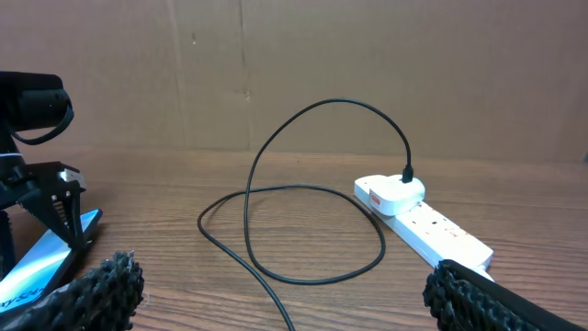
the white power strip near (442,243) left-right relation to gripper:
Right
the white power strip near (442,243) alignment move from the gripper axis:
17.0 cm right, 15.0 cm down
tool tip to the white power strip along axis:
19.8 cm
